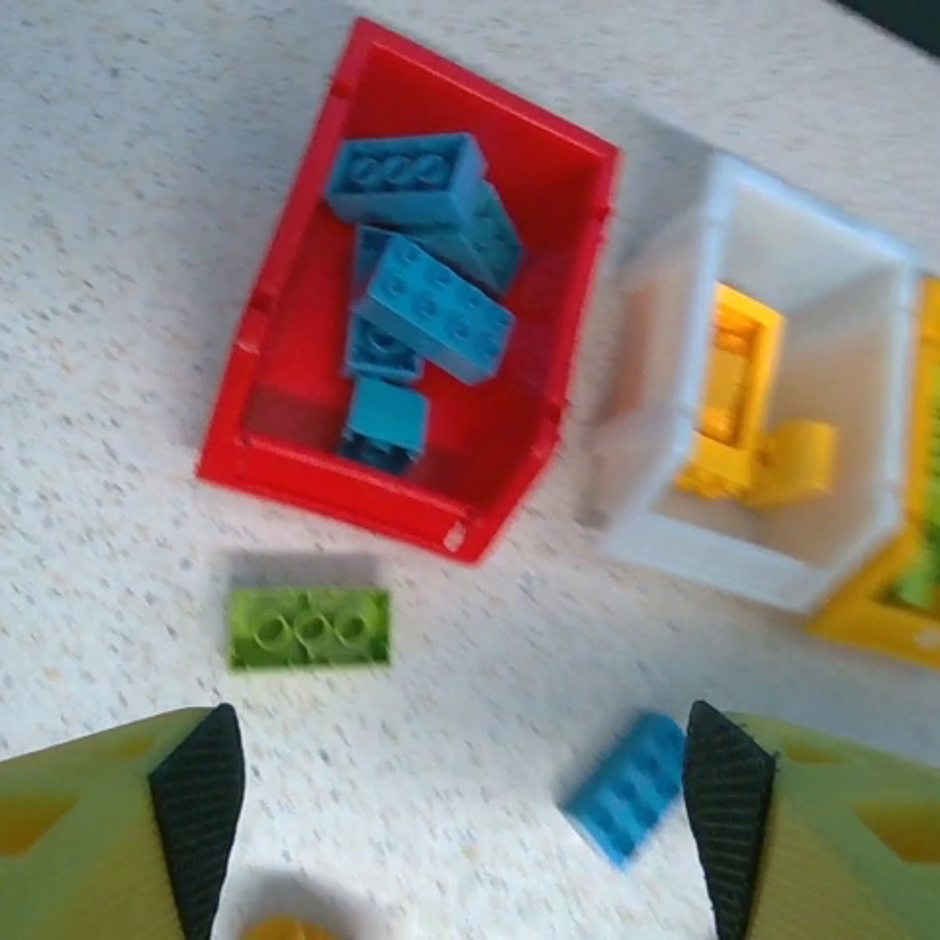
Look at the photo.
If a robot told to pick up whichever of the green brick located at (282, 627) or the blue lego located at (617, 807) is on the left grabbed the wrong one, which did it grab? The blue lego.
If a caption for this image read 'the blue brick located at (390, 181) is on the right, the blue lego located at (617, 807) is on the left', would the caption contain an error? Yes.
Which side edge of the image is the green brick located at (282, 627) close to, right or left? Left.
